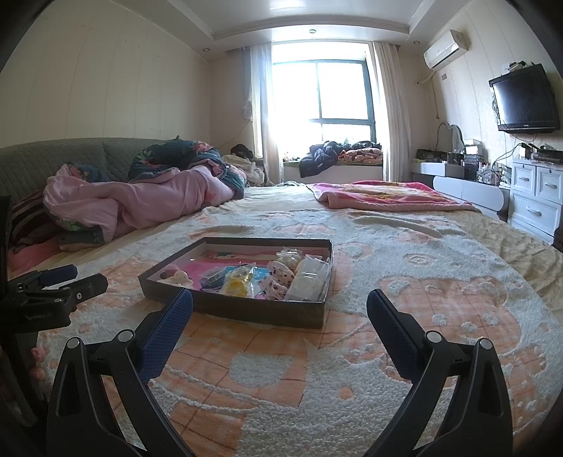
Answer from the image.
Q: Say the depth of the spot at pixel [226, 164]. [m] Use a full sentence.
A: In camera coordinates, the spot at pixel [226, 164] has a depth of 1.416 meters.
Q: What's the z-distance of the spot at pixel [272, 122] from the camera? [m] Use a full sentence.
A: The depth of the spot at pixel [272, 122] is 2.581 meters.
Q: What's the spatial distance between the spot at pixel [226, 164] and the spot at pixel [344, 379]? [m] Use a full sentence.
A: As the crow flies, the spot at pixel [226, 164] to the spot at pixel [344, 379] is 1.456 meters.
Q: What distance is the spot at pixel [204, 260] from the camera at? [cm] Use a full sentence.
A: The distance between the lens and the spot at pixel [204, 260] is 45.8 centimeters.
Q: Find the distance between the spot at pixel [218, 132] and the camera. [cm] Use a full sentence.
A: The spot at pixel [218, 132] sits 285.0 centimeters from the camera.
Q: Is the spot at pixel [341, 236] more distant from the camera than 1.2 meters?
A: No.
